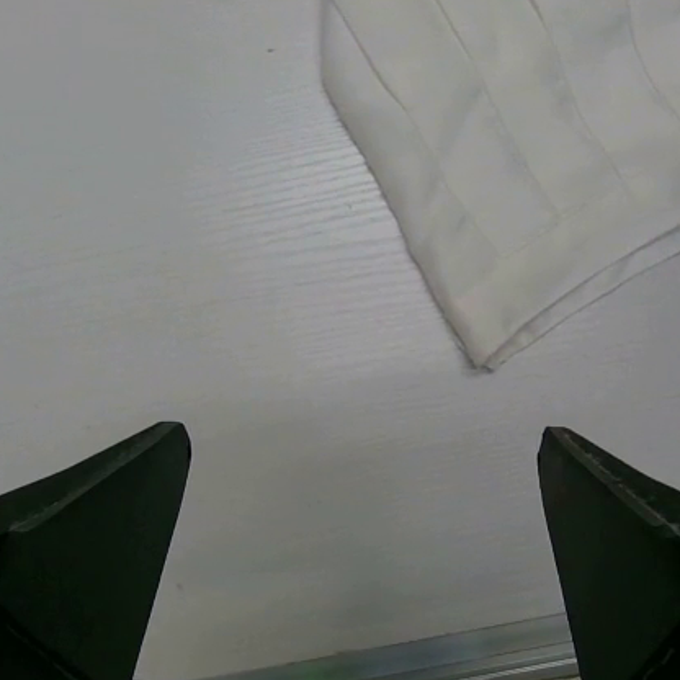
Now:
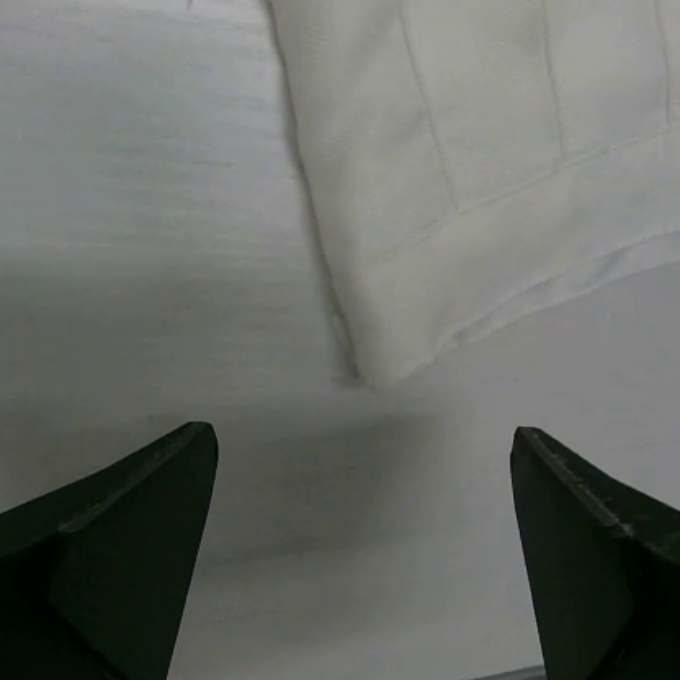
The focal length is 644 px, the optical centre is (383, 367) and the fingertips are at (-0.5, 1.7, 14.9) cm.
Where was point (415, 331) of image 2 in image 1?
[493, 327]
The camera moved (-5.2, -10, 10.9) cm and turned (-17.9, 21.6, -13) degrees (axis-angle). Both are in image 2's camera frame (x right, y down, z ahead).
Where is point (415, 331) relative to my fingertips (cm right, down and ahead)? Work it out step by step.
In image 1: (493, 327)
Lens distortion: small
Corrected for the turn = (493, 327) rotated by (17.9, -21.6, 13) degrees = (278, 112)
Parallax in y = 112 − 331 = -219 px
Pixels from centre = 112 − 367 = -255 px
Depth = (focal length × move down − pixels from centre × move ahead) / parallax = (644 × (-10) − (-255) × 10.9) / (-219) = (-6440 − (-2779.5)) / (-219) = -3660.5 / (-219) = 16.7 cm
Right of the camera = (x − centre x) × depth / focal length = (415 − 383) × 16.7 / 644 = 0.8 cm
Down from the camera = (y − centre y) × depth / focal length = (331 − 367) × 16.7 / 644 = -0.9 cm
Offset = (right, down, depth) − fingertips = (0.8, -0.9, 16.7) − (-0.5, 1.7, 14.9) = (1.3, -2.6, 1.8) cm
Would the fingertips close on that exact spot? no
